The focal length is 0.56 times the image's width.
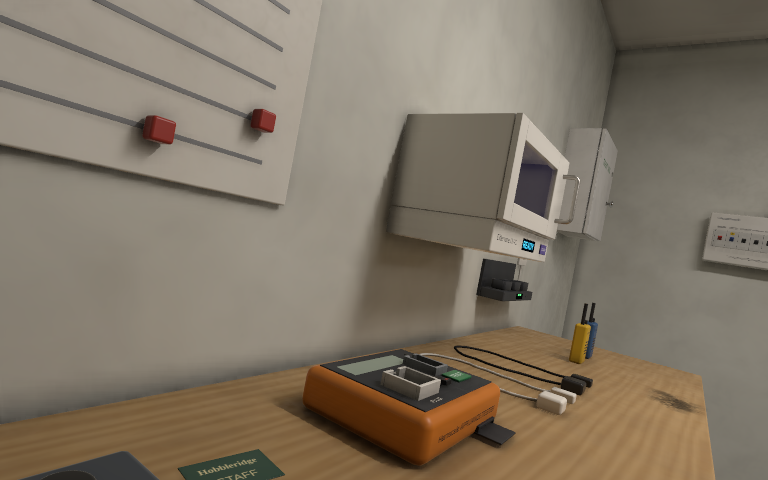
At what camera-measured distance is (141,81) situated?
0.502 meters

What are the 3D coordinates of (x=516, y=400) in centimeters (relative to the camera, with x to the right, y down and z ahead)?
(24.3, 29.5, 81.2)

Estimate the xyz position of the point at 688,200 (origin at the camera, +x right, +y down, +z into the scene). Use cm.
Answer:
(153.8, -19.9, 223.5)

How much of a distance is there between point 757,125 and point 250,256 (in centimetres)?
251.3

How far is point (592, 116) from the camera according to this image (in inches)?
90.28

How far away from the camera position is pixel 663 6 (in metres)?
2.026

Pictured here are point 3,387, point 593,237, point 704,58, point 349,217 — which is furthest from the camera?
point 704,58

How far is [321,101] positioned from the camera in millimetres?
745

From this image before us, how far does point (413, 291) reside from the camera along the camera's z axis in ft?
3.583

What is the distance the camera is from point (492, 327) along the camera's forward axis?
1583 millimetres

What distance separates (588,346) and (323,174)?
1.003m

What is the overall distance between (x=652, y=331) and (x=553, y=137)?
47.57 inches

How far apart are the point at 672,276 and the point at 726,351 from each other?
405 millimetres

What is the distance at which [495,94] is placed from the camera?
1297 millimetres

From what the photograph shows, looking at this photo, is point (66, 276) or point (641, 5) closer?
point (66, 276)

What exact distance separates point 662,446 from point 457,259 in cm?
66.0

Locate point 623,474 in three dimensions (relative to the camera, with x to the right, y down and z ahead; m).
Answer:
(0.317, 0.310, 0.586)

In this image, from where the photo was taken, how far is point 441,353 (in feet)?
3.486

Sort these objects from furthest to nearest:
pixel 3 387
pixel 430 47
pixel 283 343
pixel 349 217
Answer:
pixel 430 47 → pixel 349 217 → pixel 283 343 → pixel 3 387

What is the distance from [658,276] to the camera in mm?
2276

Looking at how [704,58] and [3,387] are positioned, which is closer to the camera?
[3,387]

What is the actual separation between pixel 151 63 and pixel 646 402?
110.7cm

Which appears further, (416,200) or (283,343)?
(416,200)
